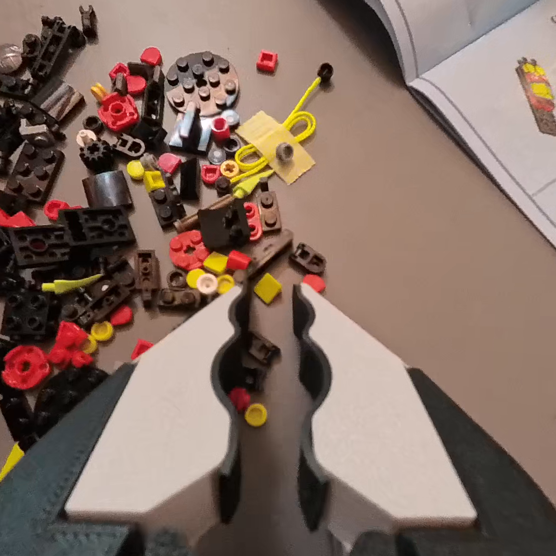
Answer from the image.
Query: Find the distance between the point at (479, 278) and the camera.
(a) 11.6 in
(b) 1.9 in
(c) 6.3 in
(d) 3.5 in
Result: c
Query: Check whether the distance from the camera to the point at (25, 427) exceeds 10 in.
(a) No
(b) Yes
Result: a
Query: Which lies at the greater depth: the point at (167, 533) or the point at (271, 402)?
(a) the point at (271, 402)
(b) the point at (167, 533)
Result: a
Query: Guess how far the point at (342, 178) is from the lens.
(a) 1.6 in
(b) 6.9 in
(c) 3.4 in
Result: b
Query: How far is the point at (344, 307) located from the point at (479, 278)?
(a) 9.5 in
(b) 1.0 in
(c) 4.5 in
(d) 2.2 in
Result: d
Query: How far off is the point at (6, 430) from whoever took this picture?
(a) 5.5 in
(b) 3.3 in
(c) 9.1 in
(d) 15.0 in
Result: a
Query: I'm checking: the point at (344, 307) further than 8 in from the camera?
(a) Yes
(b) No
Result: b
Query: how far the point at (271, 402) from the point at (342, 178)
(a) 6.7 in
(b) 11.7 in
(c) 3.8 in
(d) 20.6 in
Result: c
